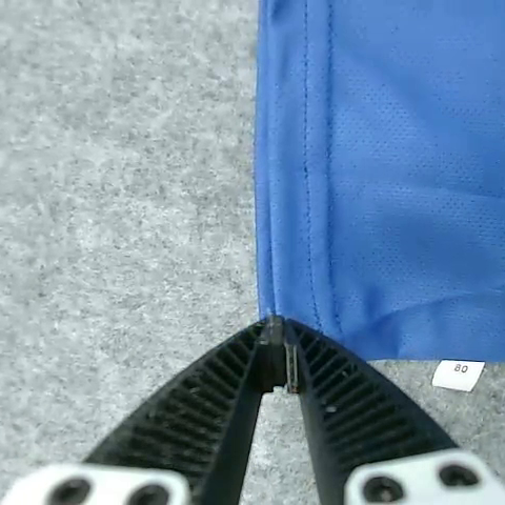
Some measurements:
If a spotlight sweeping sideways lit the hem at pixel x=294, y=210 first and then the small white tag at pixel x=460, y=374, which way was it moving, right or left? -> Right.
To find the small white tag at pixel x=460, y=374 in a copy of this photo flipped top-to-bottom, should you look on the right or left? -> Right.
